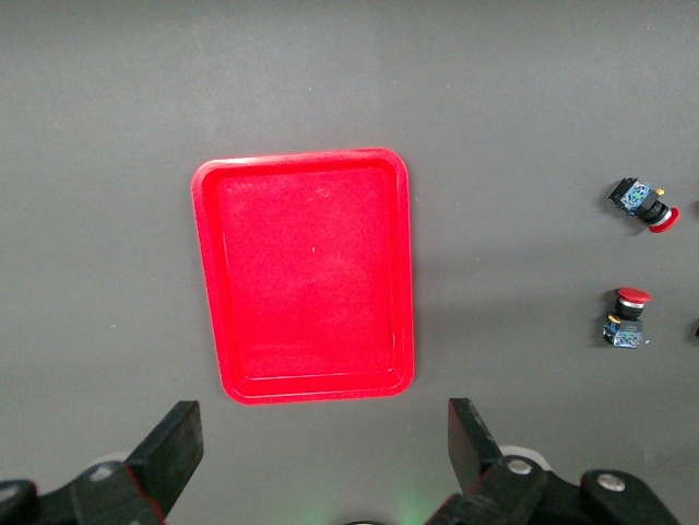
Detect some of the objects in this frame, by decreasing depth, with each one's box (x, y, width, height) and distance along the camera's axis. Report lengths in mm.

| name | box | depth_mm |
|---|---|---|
| small black toy figure | [602, 288, 50, 61] | 568 |
| red plastic tray | [192, 149, 222, 255] | 565 |
| small black toy figure | [608, 178, 72, 55] | 523 |

